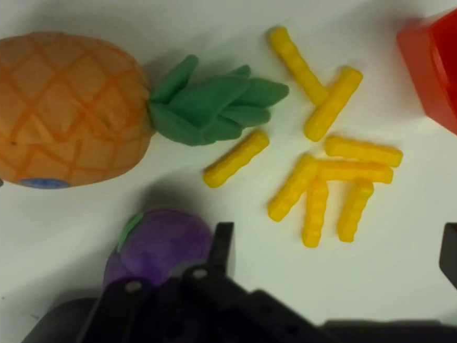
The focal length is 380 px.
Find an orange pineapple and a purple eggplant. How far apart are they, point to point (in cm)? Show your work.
Orange pineapple: at (51, 109), depth ≈ 17.7 cm
Purple eggplant: at (162, 242), depth ≈ 23.1 cm
Offset in the image plane ≈ 7.8 cm
Depth offset = 23.1 - 17.7 = 5.4 cm
Total distance = √(offset in the image plane² + depth offset²) = √(7.8² + 5.4²) = 9.5 cm
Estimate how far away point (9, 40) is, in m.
0.193
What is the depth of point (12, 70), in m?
0.179
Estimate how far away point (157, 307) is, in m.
0.109
